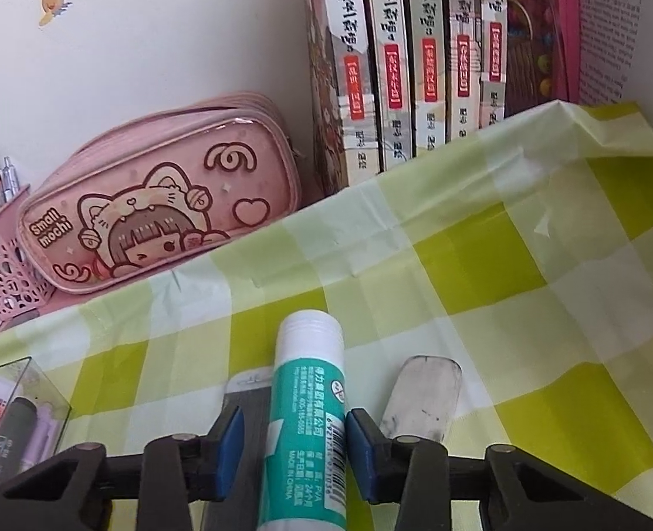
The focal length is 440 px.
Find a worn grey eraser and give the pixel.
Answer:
[421, 399]

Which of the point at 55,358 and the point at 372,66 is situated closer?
the point at 372,66

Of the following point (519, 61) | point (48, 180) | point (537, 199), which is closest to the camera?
point (537, 199)

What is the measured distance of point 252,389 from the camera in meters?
0.192

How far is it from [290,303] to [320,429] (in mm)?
127

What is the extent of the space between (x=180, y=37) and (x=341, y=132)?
0.203 metres

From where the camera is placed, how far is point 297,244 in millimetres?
244

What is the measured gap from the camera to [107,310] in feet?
0.886

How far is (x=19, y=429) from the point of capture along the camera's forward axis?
172 mm

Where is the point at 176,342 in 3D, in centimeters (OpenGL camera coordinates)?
(-8.9, -4.5, -24.5)

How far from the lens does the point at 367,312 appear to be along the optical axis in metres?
0.222

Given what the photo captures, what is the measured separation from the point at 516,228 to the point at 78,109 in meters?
0.357

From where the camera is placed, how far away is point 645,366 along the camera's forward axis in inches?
5.67

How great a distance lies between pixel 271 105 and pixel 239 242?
14.6cm

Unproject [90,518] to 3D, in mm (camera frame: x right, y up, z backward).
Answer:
(-40, -43, -58)

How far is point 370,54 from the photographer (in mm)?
187

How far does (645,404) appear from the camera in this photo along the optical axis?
0.131 m

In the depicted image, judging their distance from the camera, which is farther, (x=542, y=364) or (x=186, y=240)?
(x=186, y=240)
